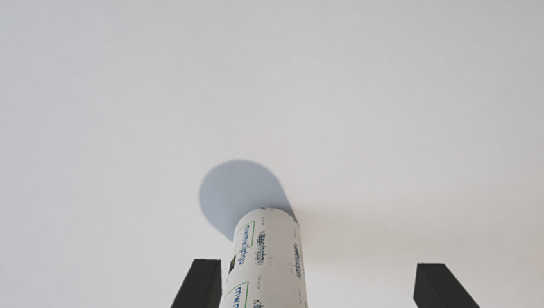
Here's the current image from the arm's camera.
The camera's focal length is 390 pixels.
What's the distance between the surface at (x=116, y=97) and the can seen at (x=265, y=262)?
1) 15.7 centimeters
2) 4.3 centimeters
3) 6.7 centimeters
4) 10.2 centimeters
1
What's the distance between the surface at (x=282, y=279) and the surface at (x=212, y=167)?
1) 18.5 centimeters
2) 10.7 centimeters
2
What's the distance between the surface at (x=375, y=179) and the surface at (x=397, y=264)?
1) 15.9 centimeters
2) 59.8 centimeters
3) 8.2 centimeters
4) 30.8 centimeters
3
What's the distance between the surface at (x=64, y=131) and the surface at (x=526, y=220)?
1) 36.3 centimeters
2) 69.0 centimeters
1
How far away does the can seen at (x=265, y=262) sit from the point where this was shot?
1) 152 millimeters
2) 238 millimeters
2
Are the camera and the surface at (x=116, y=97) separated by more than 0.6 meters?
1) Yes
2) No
2
